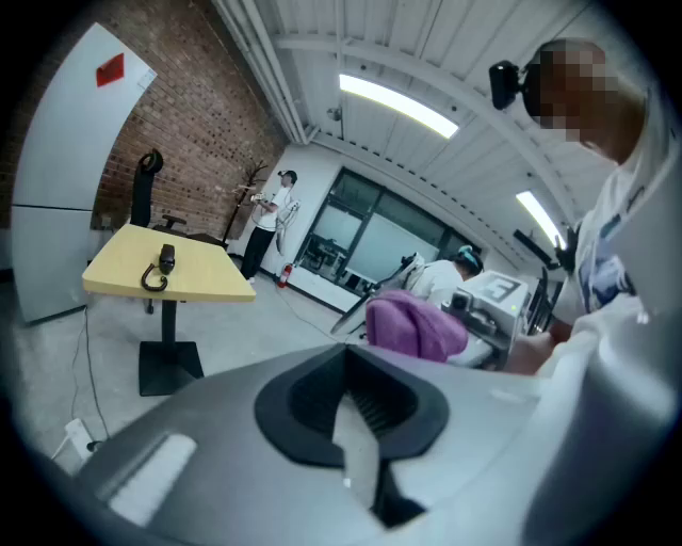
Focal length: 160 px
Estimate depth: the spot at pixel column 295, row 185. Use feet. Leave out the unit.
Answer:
9.2
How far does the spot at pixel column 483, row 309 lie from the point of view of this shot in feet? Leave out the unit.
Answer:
0.5
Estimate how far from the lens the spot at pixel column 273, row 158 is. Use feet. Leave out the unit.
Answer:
8.2
